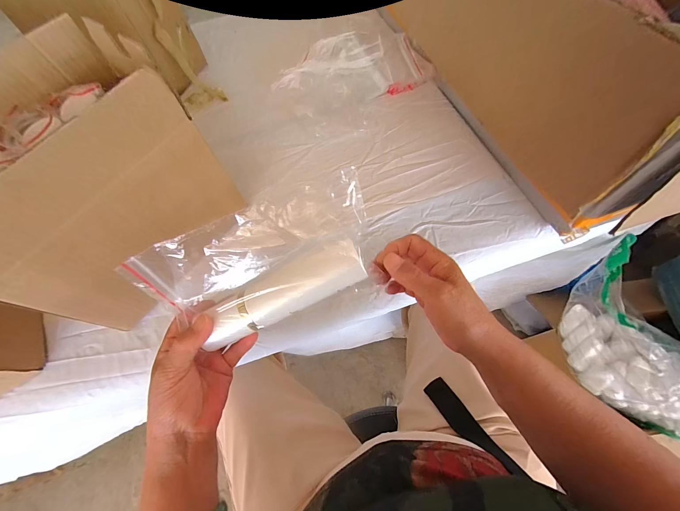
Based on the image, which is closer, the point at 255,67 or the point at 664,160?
the point at 664,160

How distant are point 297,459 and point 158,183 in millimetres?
376

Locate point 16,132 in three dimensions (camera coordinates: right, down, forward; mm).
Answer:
(-310, -117, 277)

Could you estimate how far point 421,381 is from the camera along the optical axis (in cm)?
43.9

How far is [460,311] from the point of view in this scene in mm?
247

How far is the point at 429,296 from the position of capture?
0.252m

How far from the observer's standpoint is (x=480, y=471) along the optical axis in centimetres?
29.1

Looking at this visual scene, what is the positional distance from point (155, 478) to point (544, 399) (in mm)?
325

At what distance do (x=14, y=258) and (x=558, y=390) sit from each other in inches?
17.92

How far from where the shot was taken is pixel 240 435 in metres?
0.406

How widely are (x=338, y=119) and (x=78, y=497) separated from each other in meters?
1.250

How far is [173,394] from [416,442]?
25.4 cm

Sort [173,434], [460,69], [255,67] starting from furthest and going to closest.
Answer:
[255,67], [460,69], [173,434]

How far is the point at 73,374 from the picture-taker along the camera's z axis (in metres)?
0.364

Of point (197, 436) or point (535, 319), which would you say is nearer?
point (197, 436)

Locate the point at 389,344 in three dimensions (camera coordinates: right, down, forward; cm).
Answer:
(16.0, 28.8, 93.9)

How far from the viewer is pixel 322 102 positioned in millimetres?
517

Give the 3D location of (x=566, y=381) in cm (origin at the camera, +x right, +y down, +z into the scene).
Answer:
(19.1, 10.6, 24.4)

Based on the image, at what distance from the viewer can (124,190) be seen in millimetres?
277

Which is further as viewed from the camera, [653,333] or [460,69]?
[653,333]

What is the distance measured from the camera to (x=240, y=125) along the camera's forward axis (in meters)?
0.518

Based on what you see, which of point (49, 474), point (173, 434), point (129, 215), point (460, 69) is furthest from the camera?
point (49, 474)

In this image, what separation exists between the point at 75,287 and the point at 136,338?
0.117 m
